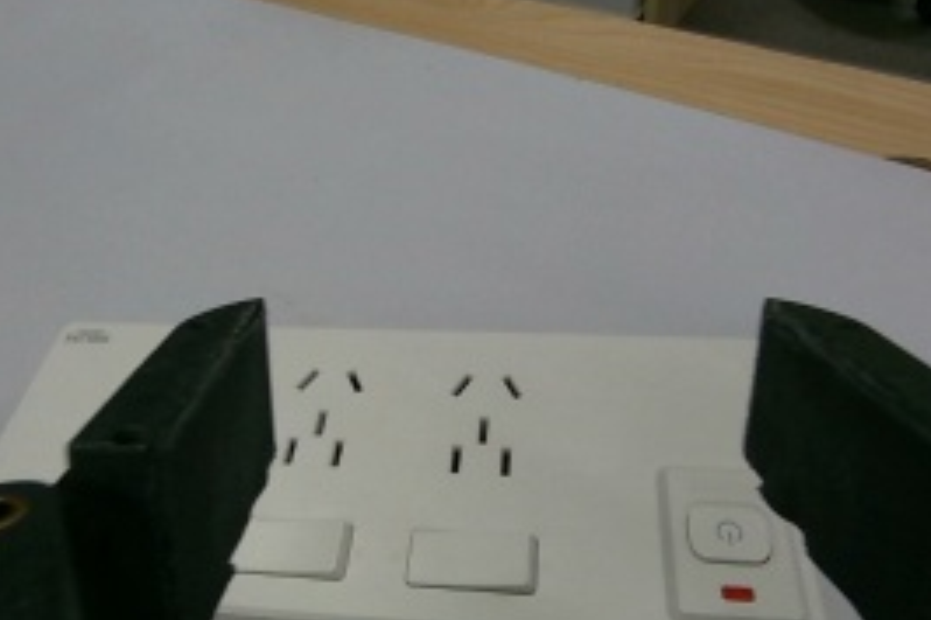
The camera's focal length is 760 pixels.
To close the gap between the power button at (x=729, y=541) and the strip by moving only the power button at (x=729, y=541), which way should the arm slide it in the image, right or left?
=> Left.
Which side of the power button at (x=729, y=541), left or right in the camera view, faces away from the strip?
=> Right.
